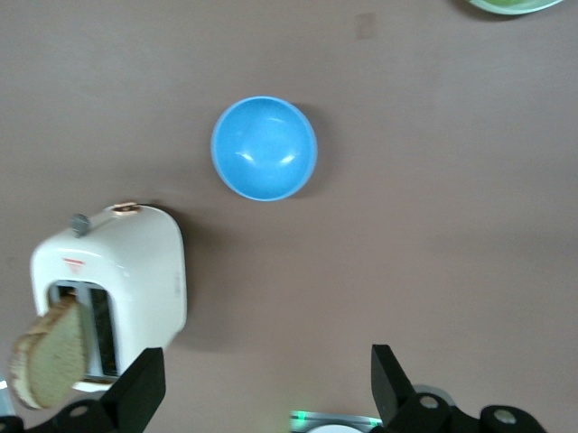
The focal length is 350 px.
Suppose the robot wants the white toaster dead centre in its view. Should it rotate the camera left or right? left
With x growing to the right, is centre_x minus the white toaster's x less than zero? no
